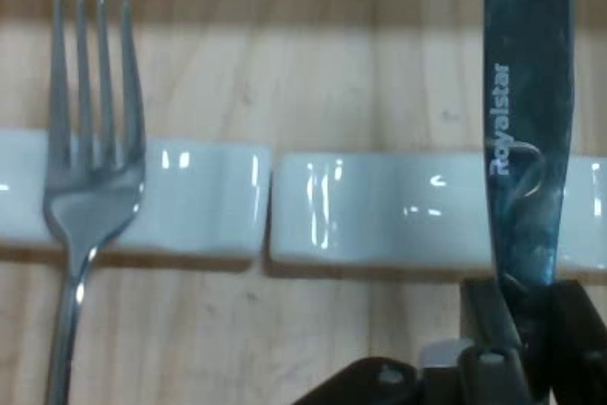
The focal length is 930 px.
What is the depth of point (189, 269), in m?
0.256
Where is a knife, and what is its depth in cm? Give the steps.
Location: (522, 70)
Edges: (484, 41), (573, 41)
Size in pixels = 573 − 484 = 89 px
True size ≈ 1.7 cm
Distance from the camera = focal length × true size / size in pixels = 930 × 1.7 / 89 = 17.8 cm
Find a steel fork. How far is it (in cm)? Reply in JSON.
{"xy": [82, 193], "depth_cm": 24.9}
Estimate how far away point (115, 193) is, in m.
0.250
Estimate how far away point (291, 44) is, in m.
0.278
